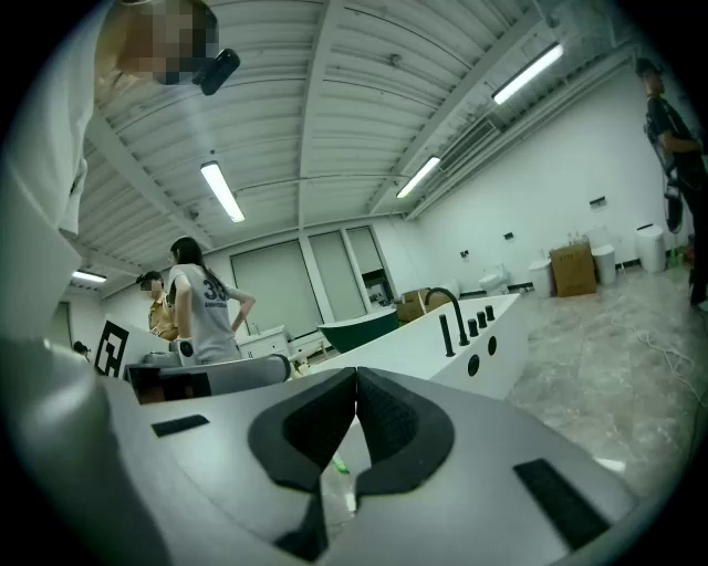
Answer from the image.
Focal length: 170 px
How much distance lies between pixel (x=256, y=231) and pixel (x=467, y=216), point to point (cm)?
Looks like 461.5 centimeters.
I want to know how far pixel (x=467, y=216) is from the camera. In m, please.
About 3.214 meters.
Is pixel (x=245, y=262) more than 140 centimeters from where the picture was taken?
Yes
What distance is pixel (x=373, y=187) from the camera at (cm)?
315.8 centimeters, roughly.
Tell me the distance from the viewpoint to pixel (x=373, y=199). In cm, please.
Approximately 357.6 centimeters.
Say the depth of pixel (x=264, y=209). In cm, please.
Somewhere near 266.8 centimeters.
